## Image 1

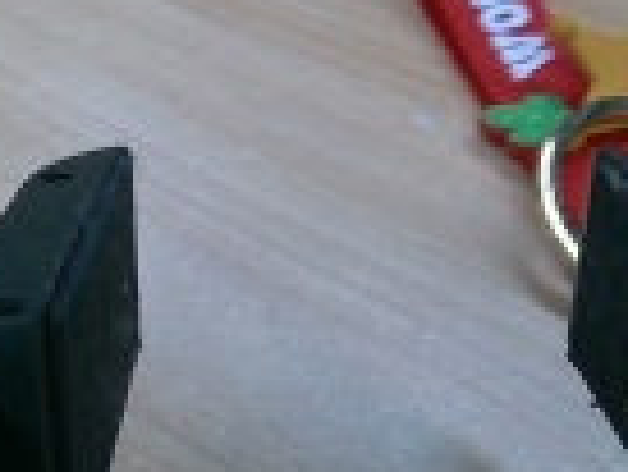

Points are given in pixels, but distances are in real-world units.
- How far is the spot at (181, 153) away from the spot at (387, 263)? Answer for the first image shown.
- 35 mm
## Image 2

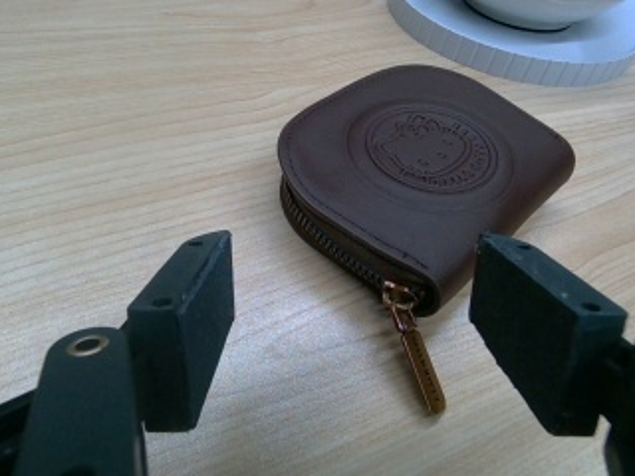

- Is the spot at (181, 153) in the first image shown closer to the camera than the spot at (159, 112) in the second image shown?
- yes
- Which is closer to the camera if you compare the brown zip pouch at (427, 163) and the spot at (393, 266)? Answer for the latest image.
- the spot at (393, 266)
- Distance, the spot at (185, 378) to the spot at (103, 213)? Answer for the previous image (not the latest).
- 44 mm
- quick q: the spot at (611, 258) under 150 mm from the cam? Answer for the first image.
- yes
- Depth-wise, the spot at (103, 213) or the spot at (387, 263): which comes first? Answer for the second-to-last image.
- the spot at (103, 213)
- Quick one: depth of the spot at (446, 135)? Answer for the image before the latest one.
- 151 mm
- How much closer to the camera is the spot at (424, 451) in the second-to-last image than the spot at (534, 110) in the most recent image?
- 113 mm
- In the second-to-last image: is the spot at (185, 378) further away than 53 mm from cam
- yes
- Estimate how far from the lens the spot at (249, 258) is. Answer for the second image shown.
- 153 mm
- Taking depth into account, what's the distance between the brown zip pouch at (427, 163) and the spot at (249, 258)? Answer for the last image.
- 72 mm
